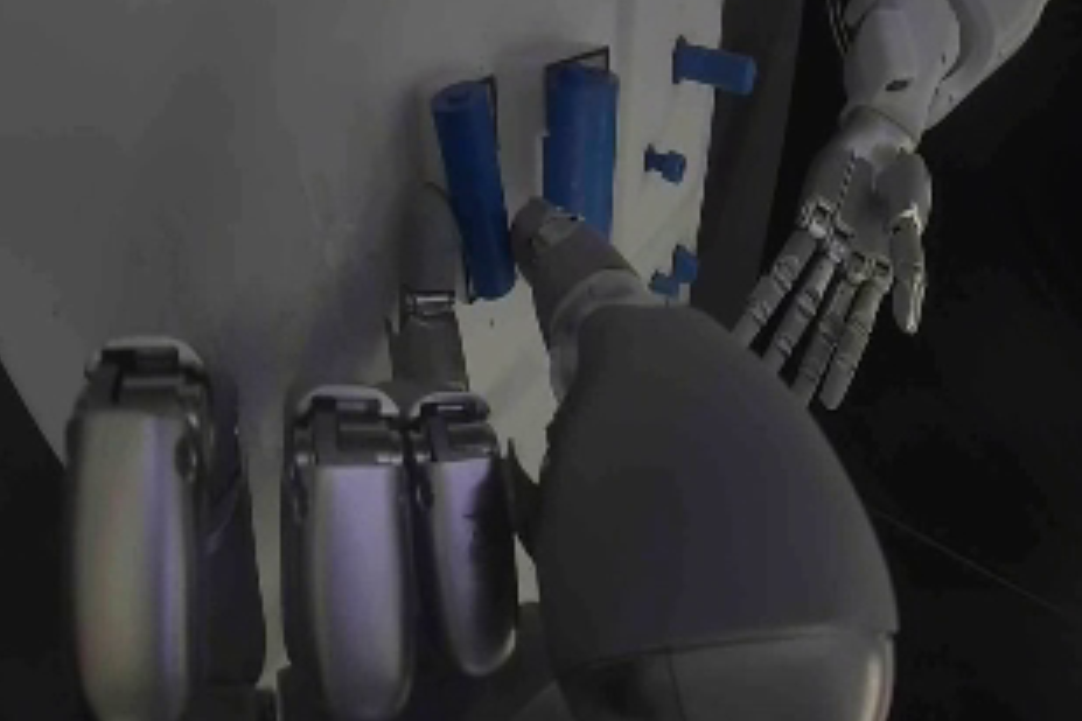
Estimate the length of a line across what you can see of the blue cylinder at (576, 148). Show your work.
Physical span: about 2.4 cm
Endpoints: (544, 147), (614, 151)
Apparent span = sqrt((614 - 544)^2 + (151 - 147)^2) = 70 px
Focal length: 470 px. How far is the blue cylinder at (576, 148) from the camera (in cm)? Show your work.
Distance from the camera = focal length * physical span / apparent span = 470 * 2.4 / 70 = 16.1 cm
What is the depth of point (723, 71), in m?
0.22
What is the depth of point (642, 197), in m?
0.26
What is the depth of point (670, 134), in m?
0.27
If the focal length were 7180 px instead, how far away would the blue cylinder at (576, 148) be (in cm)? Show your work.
Distance from the camera = focal length * physical span / apparent span = 7180 * 2.4 / 70 = 246.2 cm
